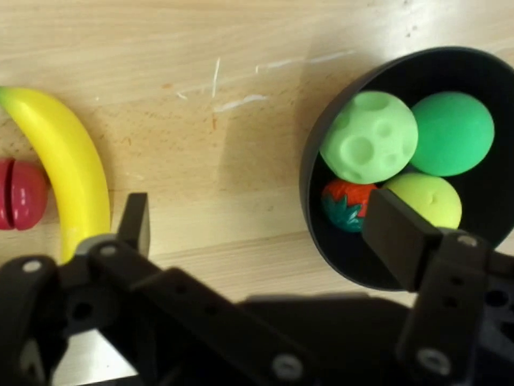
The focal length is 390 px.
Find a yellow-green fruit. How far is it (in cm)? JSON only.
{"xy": [428, 199], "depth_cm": 28.3}
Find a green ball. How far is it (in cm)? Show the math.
Position in the image: (452, 134)
Opposite edges: (451, 175), (454, 91)
Size in the image = sqrt((454 - 451)^2 + (175 - 91)^2) = 84 px
Actual size ≈ 5.9 cm
Distance = focal length * actual size / size in the image = 390 * 5.9 / 84 = 27.4 cm
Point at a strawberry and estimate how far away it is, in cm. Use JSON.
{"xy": [346, 203], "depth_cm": 29.3}
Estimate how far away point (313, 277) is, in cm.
34.7
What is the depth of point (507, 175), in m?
0.292
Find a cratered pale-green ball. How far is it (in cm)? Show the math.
Position in the image: (369, 137)
Opposite edges: (338, 115), (405, 164)
Size in the image = sqrt((405 - 338)^2 + (164 - 115)^2) = 83 px
Actual size ≈ 5.7 cm
Distance = focal length * actual size / size in the image = 390 * 5.7 / 83 = 26.8 cm
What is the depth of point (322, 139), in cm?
24.9
